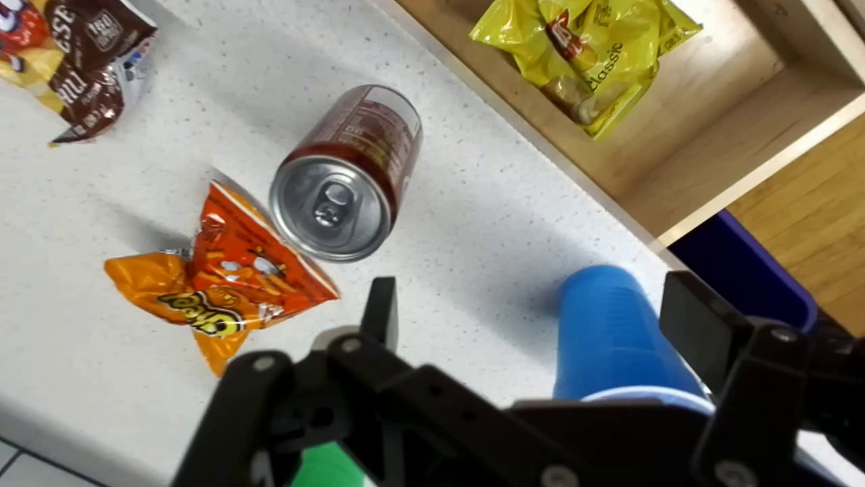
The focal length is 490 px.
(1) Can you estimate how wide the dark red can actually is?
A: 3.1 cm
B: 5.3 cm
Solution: B
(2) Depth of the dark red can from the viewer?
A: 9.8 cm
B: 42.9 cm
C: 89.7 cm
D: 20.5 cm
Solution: D
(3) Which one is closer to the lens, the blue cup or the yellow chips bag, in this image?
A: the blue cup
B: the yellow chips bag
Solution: A
